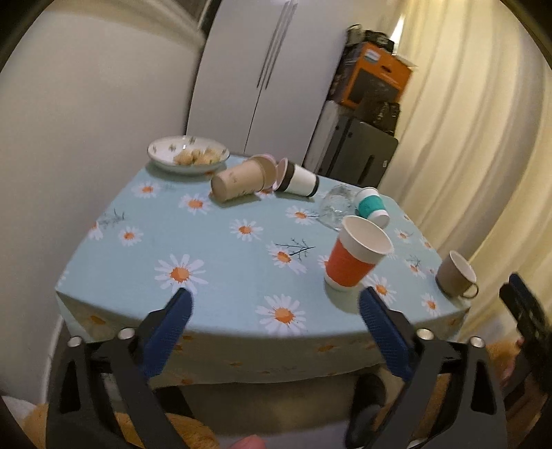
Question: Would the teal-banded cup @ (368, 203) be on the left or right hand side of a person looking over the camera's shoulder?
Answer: right

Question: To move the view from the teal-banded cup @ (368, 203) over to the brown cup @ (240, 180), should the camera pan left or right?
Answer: left

